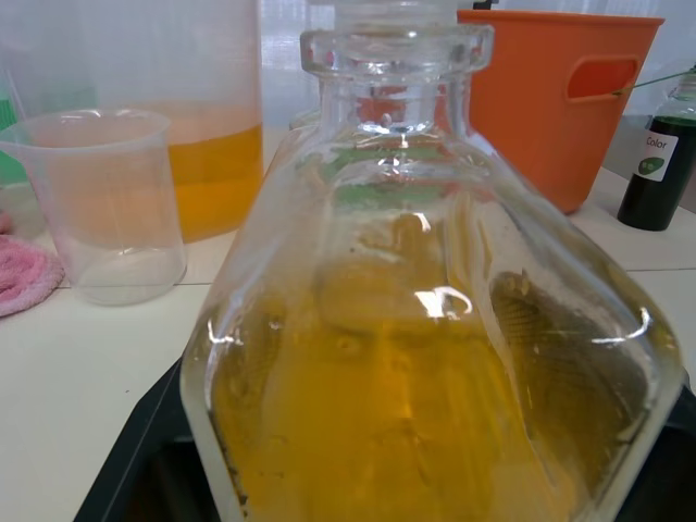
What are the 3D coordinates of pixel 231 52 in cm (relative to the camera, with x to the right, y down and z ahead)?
(-7.7, -13.7, 28.2)

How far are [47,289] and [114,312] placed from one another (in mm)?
44

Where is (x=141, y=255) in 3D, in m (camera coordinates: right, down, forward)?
(-0.111, -0.002, 0.231)

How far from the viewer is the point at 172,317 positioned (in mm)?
233

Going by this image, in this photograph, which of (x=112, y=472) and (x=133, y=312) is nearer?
(x=112, y=472)

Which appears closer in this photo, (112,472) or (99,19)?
(112,472)

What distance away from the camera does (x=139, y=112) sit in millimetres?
244

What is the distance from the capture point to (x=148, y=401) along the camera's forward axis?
64 mm

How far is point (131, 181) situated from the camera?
0.702ft

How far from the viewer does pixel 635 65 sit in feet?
1.001

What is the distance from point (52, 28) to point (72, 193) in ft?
0.335

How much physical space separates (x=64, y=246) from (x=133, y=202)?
4.3cm

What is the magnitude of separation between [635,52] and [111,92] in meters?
0.352

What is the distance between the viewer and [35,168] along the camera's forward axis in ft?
0.645

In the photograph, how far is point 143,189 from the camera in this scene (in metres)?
0.220

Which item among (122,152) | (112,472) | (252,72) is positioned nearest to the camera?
(112,472)

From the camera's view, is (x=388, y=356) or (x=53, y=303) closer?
(x=388, y=356)

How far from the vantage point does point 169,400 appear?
0.210ft

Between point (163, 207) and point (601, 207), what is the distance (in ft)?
1.200

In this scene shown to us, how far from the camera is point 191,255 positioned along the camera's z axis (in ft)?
0.943

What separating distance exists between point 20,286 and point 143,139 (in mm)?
113

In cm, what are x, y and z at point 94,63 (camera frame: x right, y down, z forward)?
(-14.5, -11.3, 24.3)

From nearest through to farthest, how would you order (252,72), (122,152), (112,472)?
(112,472), (122,152), (252,72)
